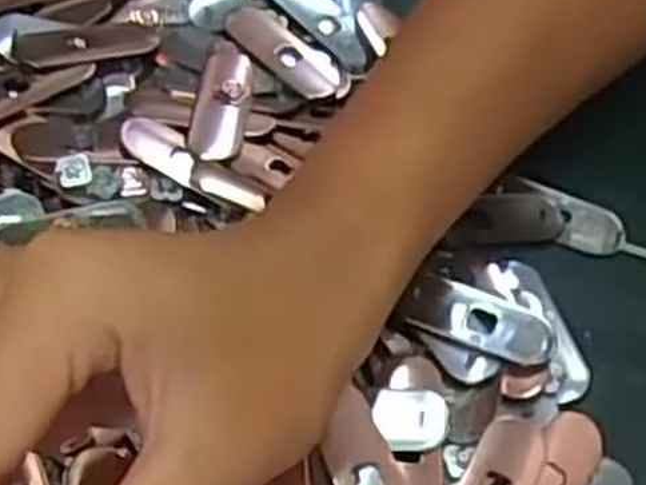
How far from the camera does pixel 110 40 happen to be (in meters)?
0.36

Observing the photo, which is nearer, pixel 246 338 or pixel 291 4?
pixel 246 338

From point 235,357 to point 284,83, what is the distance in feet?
0.58

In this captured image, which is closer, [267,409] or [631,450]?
[267,409]

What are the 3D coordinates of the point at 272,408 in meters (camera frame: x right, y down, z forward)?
(-0.010, 0.033, 0.207)

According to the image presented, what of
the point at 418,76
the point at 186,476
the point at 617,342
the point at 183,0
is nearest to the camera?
the point at 186,476

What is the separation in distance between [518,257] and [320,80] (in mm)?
93

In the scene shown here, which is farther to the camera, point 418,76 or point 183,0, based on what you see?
point 183,0

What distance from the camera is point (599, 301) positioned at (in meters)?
0.34

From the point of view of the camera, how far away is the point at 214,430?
19.9 centimetres

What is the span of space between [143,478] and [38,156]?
0.521ft

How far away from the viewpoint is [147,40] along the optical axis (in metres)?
0.37

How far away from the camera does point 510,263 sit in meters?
0.34

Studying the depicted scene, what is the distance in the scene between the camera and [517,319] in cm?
31.4

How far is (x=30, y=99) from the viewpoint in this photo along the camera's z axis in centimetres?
33.9

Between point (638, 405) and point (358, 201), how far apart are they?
12.0 cm

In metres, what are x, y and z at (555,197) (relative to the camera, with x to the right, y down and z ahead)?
(0.077, -0.015, 0.352)

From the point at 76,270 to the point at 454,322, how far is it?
0.15 metres

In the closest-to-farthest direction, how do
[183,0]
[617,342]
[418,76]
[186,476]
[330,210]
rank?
[186,476] < [330,210] < [418,76] < [617,342] < [183,0]

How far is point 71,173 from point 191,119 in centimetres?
4.8

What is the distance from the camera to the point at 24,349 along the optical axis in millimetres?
180

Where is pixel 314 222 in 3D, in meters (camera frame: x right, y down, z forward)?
(-0.002, -0.005, 0.245)

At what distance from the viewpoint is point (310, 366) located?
0.21 metres
